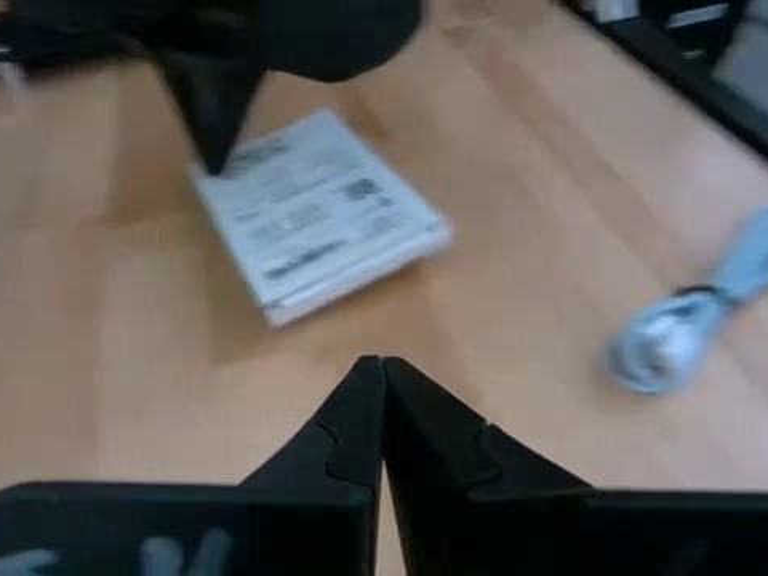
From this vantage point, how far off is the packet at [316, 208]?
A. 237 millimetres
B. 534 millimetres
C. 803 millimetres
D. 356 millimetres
A.

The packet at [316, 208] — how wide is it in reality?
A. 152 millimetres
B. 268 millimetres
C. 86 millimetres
C.

